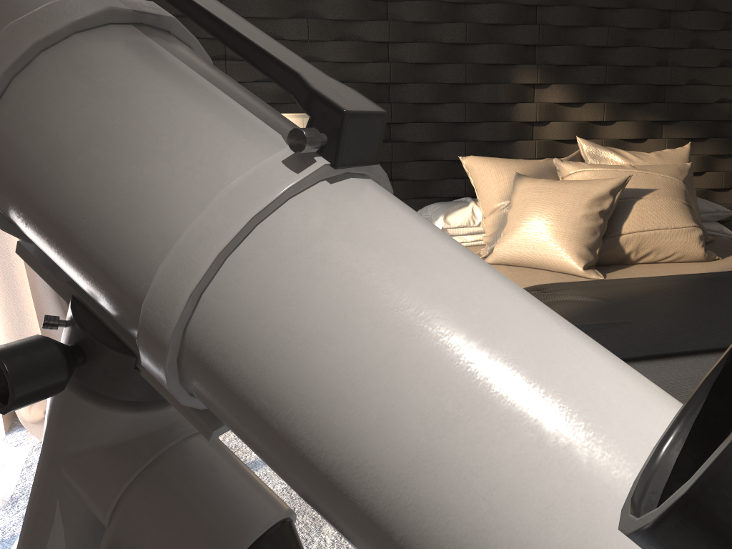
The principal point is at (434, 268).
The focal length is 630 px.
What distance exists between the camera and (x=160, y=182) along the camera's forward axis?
190 mm

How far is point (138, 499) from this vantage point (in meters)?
0.26

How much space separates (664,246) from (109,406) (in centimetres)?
255

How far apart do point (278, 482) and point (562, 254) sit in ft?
4.32

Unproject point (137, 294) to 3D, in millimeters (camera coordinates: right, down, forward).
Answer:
(-91, 8, 192)

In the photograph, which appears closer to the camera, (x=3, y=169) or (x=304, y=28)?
(x=3, y=169)

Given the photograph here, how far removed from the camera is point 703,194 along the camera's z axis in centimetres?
377

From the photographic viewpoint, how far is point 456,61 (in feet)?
10.8

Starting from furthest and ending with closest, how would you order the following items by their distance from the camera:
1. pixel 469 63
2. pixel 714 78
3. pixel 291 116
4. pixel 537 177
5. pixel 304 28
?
pixel 714 78, pixel 469 63, pixel 304 28, pixel 537 177, pixel 291 116

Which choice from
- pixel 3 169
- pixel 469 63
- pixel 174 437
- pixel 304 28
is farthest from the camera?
pixel 469 63

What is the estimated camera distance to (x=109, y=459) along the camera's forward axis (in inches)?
10.4

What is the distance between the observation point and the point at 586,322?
6.13ft

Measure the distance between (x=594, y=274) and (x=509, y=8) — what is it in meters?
1.64

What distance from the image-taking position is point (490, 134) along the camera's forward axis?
3.39m

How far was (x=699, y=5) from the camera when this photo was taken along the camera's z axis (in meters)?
3.52

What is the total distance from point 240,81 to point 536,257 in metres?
1.70

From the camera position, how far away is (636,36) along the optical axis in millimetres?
3485

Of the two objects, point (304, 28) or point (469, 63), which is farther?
point (469, 63)

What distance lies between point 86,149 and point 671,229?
8.50ft

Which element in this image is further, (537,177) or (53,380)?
(537,177)

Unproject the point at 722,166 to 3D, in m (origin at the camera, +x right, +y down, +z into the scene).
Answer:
(1.73, -0.62, 3.79)

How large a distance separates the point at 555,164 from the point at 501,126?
65cm

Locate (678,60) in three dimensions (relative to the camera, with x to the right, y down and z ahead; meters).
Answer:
(1.38, -1.18, 3.57)
